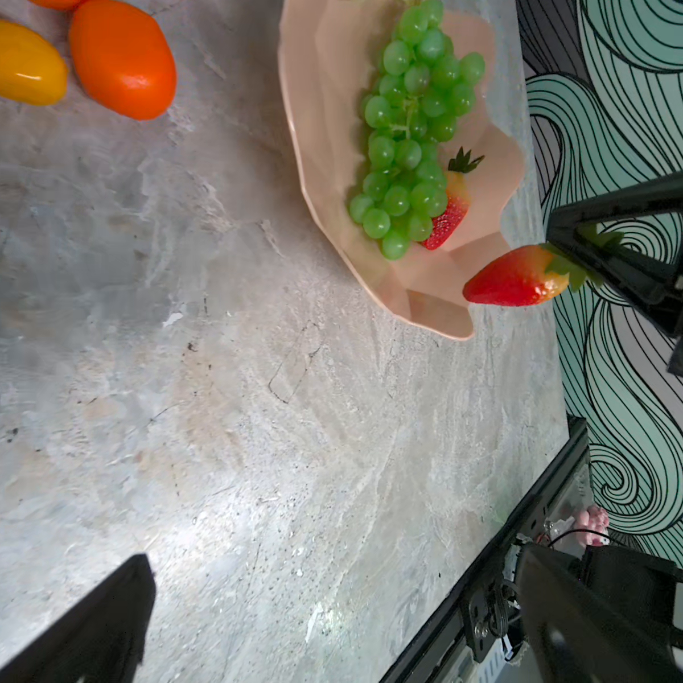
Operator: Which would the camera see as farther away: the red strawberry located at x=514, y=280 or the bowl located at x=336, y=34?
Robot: The bowl is further away.
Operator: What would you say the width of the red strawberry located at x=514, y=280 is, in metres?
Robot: About 0.031 metres.
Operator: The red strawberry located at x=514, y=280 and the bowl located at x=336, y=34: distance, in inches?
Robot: Straight line: 7.4 inches.
